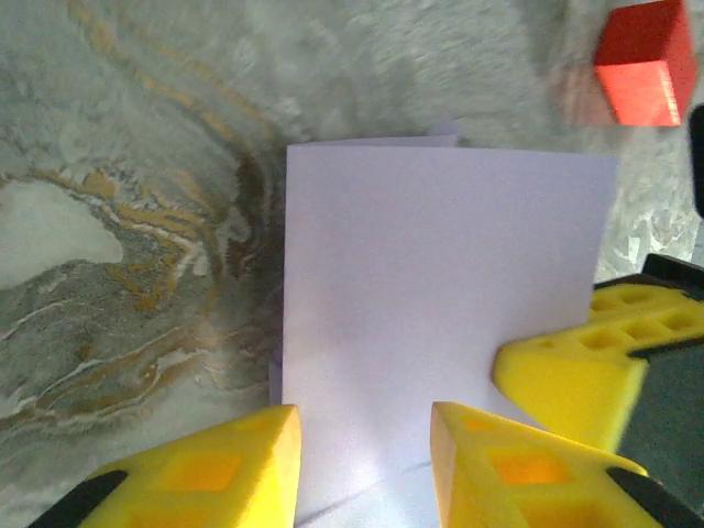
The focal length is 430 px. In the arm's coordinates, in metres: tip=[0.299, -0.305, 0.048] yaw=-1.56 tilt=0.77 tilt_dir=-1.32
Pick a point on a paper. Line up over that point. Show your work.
Paper: at (431, 257)
Spot straight below the gripper: (311, 392)
Offset right in the image ≈ 0.031 m
Offset up in the image ≈ 0.030 m
Image right, in the arm's axes = (cos(yaw), sin(yaw)) = (cos(-1.56), sin(-1.56)) = (0.011, -1.000)
Image up, in the arm's axes = (-sin(yaw), cos(yaw)) = (1.000, 0.011)
Move = offset right × image right + offset up × image up = 0.031 × (0.011, -1.000) + 0.030 × (1.000, 0.011) = (0.030, -0.031) m
Target = tip + move = (0.299, -0.305) + (0.030, -0.031) = (0.329, -0.336) m
Length of the move = √(0.030² + (-0.031)²) = 0.043 m
Already lined up (within 0.02 m)? 0.043 ≥ 0.02, so no
